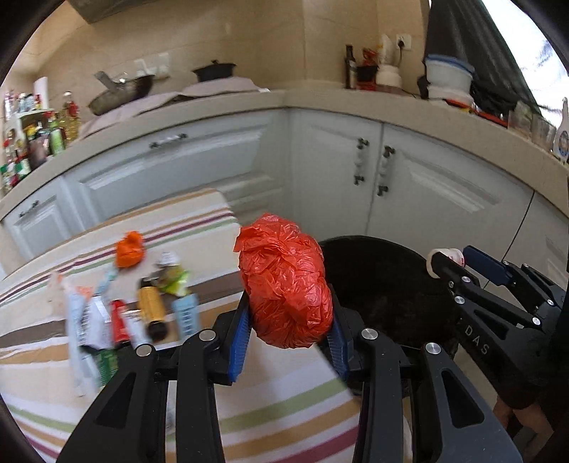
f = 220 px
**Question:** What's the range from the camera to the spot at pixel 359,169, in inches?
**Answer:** Somewhere near 19 inches.

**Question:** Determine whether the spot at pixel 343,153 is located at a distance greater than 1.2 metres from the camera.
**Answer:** no

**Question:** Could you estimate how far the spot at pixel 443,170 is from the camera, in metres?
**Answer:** The camera is 0.31 metres from the spot at pixel 443,170.

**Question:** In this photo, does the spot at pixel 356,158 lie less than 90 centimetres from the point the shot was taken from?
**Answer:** yes

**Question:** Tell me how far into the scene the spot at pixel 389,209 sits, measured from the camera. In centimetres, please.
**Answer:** The camera is 47 centimetres from the spot at pixel 389,209.

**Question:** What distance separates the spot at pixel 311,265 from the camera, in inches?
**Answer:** Its depth is about 4 inches.

